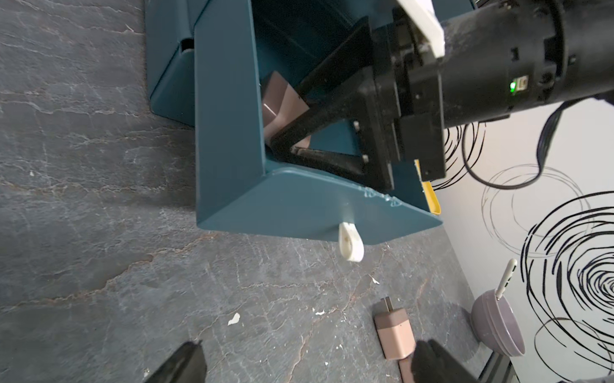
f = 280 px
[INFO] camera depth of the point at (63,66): 20.1 cm
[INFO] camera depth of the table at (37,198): 16.1 cm
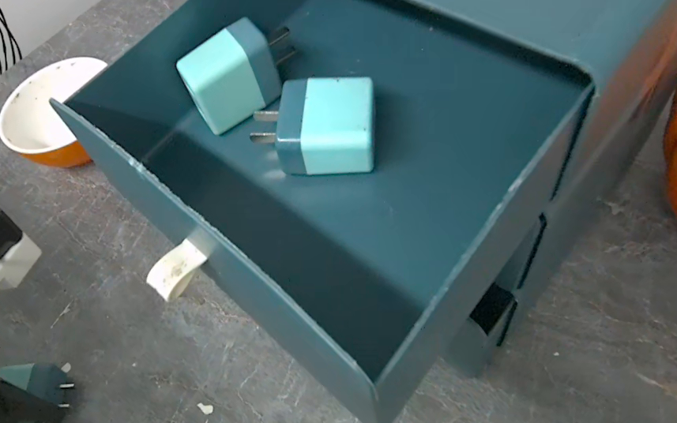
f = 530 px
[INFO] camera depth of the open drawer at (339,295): 22.9 cm
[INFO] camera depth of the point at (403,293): 22.6 cm
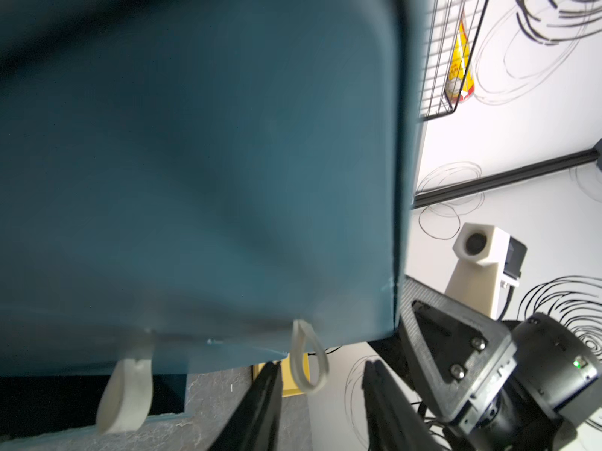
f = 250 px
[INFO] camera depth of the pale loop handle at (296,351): 9.5 cm
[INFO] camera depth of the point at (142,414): 10.3 cm
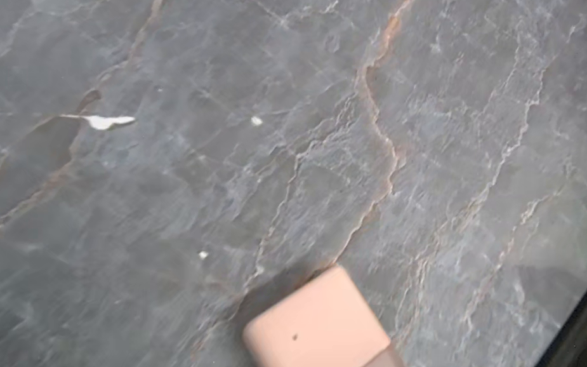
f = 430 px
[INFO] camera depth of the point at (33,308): 14.8 cm
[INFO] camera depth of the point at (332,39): 21.1 cm
